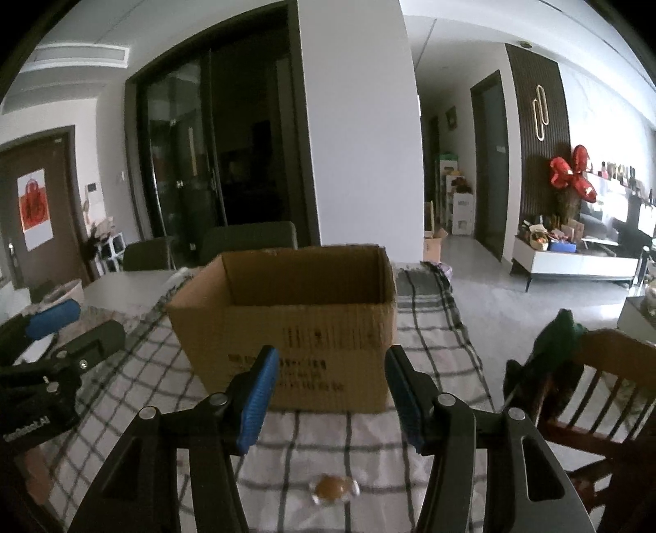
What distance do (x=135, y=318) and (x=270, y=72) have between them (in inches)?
62.49

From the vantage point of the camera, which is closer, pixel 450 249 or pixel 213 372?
pixel 213 372

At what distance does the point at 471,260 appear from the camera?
234.3 centimetres

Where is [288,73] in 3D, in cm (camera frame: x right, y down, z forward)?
(-26.7, -126.6, 112.8)

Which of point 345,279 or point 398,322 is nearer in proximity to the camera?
point 345,279

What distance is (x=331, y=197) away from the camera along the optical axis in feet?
4.290

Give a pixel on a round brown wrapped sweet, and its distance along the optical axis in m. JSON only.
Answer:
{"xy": [332, 488], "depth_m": 0.170}

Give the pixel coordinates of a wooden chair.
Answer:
[615,348]

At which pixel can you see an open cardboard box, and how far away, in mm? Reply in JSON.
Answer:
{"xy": [295, 328], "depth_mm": 204}

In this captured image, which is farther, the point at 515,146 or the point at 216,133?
the point at 515,146

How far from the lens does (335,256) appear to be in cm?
32.2

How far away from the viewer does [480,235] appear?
2853 millimetres

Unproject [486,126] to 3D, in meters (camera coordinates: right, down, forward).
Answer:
(1.840, -1.865, 2.178)

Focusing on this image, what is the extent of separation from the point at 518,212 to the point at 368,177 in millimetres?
1611

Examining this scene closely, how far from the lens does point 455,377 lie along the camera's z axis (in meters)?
0.283

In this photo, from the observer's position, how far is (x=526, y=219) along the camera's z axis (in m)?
1.759

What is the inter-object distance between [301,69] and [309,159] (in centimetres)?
54.4

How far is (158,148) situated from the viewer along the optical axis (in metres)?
1.398

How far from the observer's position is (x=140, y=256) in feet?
2.735
